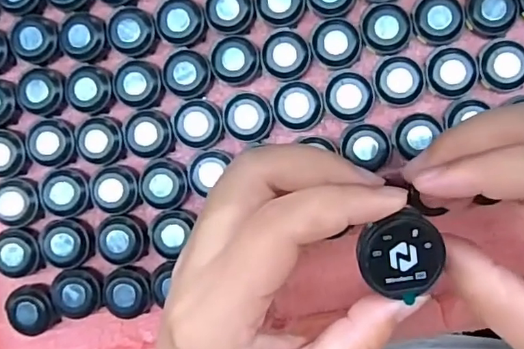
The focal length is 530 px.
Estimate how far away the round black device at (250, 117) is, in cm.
31.6
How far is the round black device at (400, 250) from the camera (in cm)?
18.0
